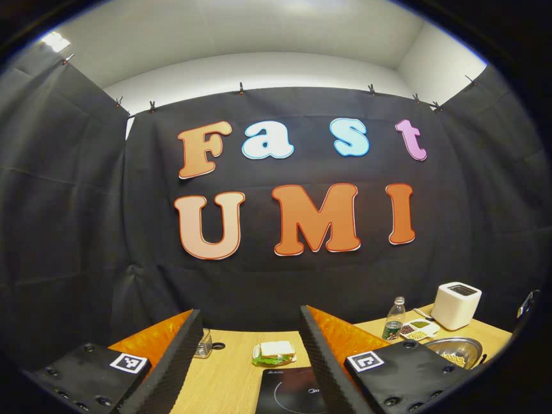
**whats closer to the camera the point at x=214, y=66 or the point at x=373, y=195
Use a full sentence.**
Of the point at x=214, y=66 and the point at x=373, y=195, nearest the camera position is the point at x=373, y=195.

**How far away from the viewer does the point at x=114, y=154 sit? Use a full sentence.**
The z-distance from the camera to the point at x=114, y=154 is 69.1 centimeters.

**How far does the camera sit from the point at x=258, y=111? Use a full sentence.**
From the lens, the point at x=258, y=111 is about 89.1 centimeters away.

